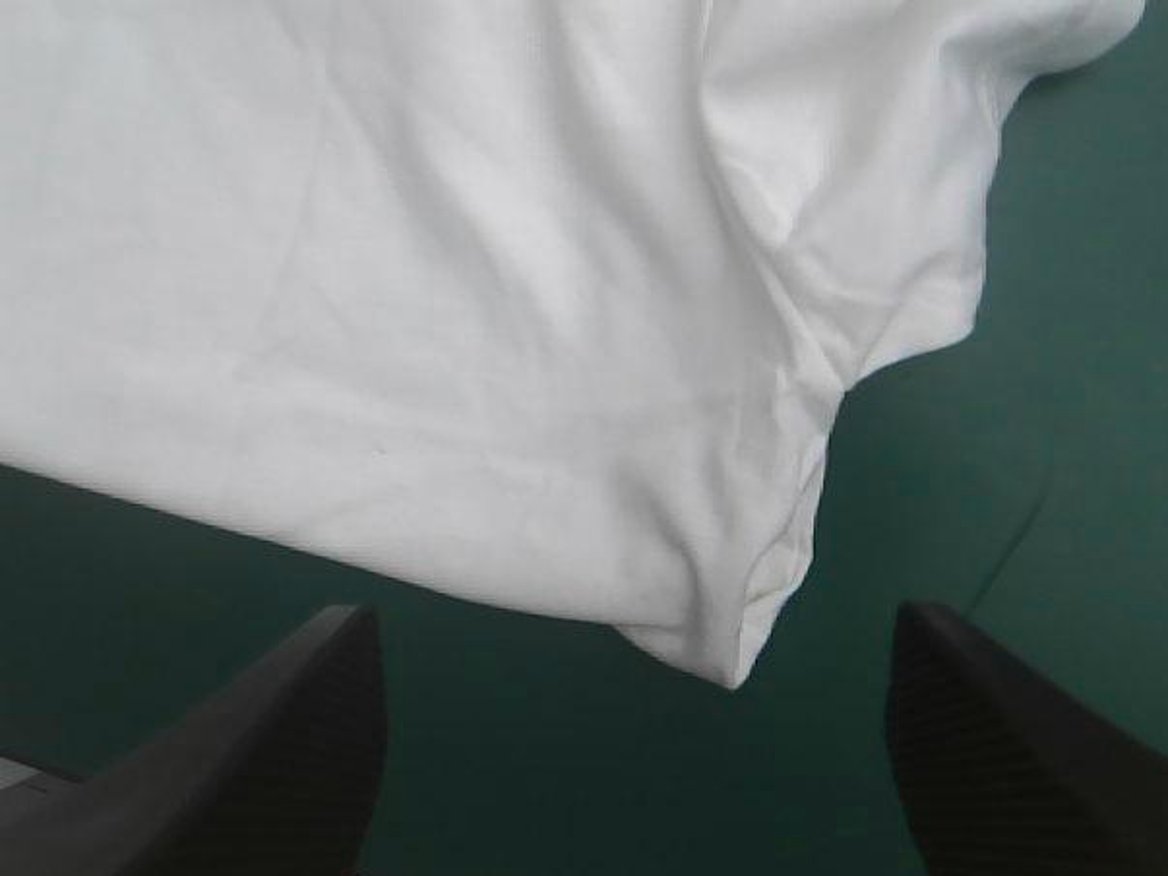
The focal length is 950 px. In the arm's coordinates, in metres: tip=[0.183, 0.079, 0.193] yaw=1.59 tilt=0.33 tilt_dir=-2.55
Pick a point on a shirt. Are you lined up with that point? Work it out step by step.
Shirt: pixel (487, 291)
Spot straight below the gripper: (701, 521)
Offset right in the picture ≈ -0.056 m
Offset up in the picture ≈ 0.052 m
Picture right, in the arm's axes = (cos(yaw), sin(yaw)) = (cos(1.59), sin(1.59)) = (-0.019, 1.000)
Picture up, in the arm's axes = (-sin(yaw), cos(yaw)) = (-1.000, -0.019)
Move = offset right × picture right + offset up × picture up = -0.056 × (-0.019, 1.000) + 0.052 × (-1.000, -0.019) = (-0.051, -0.057) m
New position = tip + move = (0.183, 0.079) + (-0.051, -0.057) = (0.132, 0.022) m
Distance to move = √((-0.051)² + (-0.057)²) = 0.076 m
Lined up (within 0.02 m)? 0.076 ≥ 0.02, so no
